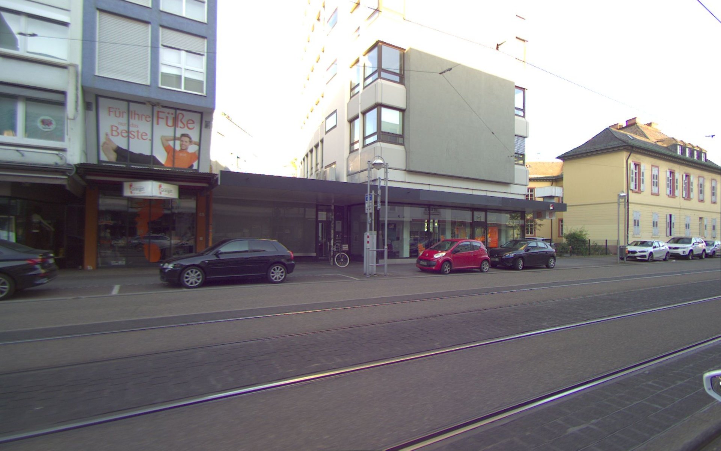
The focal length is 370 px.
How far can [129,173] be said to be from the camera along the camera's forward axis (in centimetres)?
1272

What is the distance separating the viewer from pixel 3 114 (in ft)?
39.9

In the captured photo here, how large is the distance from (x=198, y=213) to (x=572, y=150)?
3323 centimetres

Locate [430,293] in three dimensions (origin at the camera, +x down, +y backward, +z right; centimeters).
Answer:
(149, -876, 160)

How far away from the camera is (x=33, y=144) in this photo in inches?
488

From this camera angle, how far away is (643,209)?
33.6m

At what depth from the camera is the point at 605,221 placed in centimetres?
3267

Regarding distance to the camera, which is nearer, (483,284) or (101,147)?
(483,284)

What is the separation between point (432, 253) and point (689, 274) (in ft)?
30.4

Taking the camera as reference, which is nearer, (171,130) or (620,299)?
(620,299)

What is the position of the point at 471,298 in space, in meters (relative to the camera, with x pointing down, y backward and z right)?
(1.49, -8.12, 2.37)

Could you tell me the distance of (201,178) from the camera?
45.4 ft

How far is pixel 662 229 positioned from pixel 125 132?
43659 millimetres

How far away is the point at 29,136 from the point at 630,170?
133ft

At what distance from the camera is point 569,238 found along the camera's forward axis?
2868 cm

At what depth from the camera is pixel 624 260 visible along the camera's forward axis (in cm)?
2345

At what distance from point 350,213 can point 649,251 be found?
2103 cm

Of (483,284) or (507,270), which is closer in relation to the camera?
(483,284)

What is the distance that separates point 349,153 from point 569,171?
24893 mm

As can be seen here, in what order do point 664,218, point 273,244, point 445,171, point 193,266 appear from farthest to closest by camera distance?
point 664,218
point 445,171
point 273,244
point 193,266

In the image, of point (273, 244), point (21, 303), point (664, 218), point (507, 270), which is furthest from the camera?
point (664, 218)

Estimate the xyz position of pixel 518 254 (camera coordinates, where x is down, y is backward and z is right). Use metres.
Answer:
(1.27, -18.42, 7.74)

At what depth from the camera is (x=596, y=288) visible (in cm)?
985
